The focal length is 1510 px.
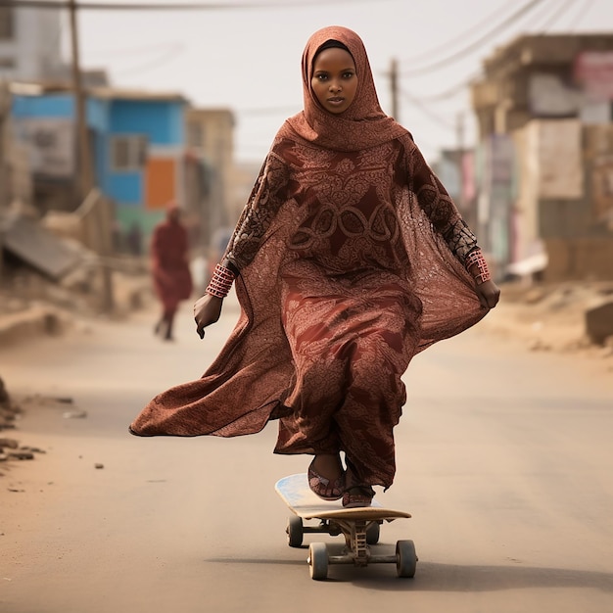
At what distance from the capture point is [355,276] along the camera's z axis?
6027 millimetres

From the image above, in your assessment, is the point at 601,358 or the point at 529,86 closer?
the point at 601,358

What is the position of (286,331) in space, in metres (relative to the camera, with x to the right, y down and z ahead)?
(-0.08, 0.10, 6.03)

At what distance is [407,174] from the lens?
6.09 meters

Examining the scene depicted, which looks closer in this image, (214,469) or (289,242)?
(289,242)

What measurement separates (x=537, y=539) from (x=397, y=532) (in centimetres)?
64

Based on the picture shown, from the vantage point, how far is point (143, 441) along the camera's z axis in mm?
10336

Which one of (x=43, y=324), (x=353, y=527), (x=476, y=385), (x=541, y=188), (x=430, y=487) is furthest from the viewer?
(x=541, y=188)

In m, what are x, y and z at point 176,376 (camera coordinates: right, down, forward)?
(-1.31, 0.71, 15.20)

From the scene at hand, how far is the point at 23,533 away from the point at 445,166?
55648mm

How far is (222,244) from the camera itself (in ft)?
110

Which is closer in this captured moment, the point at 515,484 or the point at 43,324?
the point at 515,484

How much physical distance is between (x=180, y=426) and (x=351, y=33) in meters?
1.72

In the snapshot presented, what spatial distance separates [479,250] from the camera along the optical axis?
20.1ft

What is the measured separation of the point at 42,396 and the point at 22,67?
62.7 metres

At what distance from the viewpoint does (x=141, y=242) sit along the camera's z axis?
58812 millimetres

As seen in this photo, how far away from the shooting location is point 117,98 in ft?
194

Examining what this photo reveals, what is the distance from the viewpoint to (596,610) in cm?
516

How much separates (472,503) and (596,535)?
3.27ft

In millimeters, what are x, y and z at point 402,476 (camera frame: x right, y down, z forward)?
(545, 960, 8523)

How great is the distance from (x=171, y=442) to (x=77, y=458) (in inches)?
44.4

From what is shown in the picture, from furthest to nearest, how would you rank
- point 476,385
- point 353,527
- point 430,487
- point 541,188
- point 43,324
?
point 541,188 → point 43,324 → point 476,385 → point 430,487 → point 353,527

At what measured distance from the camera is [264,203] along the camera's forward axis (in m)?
6.05
